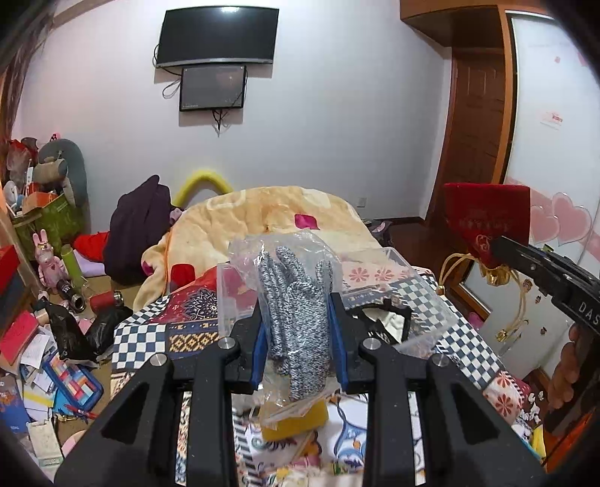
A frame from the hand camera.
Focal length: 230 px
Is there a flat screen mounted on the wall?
Yes, there is.
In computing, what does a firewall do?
A firewall monitors network traffic and blocks connections that its rules don't allow.
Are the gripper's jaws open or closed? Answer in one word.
Open
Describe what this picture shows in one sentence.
A gripper's two black jaws are on either side of a clear bag of silvery-grey material, above a patterned cover in a cluttered room with a screen on the far wall.
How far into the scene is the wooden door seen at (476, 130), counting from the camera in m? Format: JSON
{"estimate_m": 1.42}
